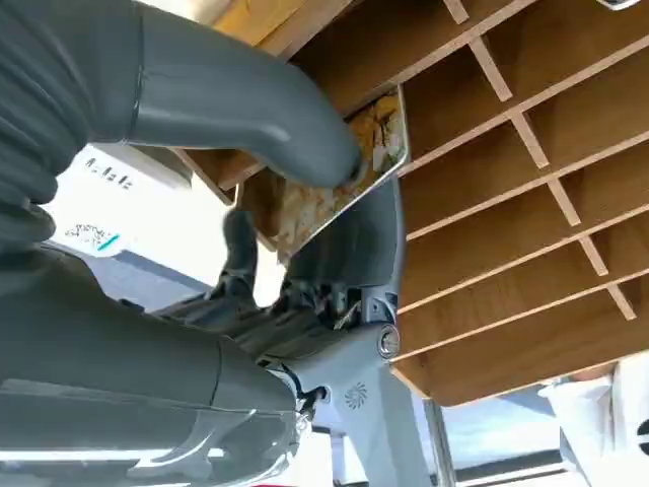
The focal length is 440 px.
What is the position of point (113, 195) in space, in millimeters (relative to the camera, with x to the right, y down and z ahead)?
(-110, -25, 238)

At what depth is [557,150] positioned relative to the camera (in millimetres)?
141

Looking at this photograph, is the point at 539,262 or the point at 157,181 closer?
the point at 539,262

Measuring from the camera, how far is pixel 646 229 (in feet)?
0.515

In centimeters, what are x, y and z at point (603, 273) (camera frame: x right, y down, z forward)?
(10.8, 1.2, 16.0)

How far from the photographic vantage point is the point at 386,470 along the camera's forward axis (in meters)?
1.287

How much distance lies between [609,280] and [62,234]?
0.905 ft

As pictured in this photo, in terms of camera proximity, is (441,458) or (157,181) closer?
(157,181)

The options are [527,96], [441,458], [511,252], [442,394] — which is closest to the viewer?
[527,96]

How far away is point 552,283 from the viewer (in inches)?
6.79

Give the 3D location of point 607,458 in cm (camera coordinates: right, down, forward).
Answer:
(50.8, 38.5, 74.0)

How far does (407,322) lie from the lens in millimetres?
210

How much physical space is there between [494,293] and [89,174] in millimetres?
202

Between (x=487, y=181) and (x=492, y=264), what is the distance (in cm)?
3.5

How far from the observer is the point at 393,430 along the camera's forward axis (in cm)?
136.2

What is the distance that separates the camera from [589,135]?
137 millimetres

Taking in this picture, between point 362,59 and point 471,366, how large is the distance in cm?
15.2

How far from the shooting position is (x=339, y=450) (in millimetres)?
4055

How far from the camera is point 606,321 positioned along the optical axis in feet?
0.593

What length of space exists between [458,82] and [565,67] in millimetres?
33

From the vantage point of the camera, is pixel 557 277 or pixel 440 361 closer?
pixel 557 277

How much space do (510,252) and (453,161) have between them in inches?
1.62

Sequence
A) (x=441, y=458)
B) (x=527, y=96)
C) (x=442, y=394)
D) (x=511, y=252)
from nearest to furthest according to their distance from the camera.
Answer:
1. (x=527, y=96)
2. (x=511, y=252)
3. (x=442, y=394)
4. (x=441, y=458)
